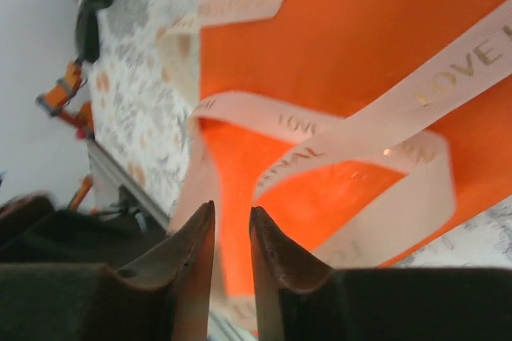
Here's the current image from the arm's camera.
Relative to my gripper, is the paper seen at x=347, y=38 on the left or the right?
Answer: right
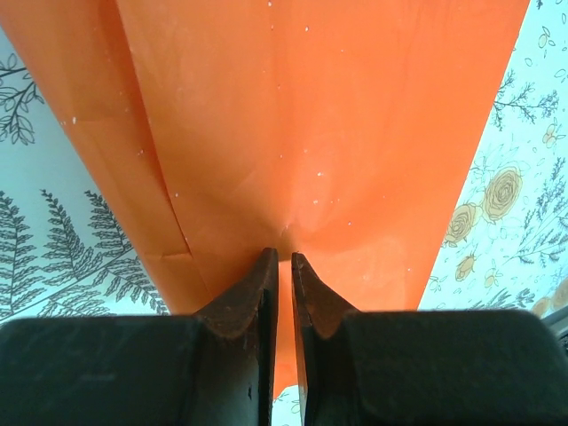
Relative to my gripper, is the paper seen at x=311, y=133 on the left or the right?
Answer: right
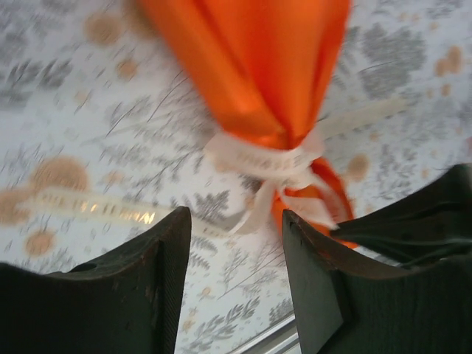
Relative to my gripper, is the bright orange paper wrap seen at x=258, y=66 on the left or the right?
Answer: right
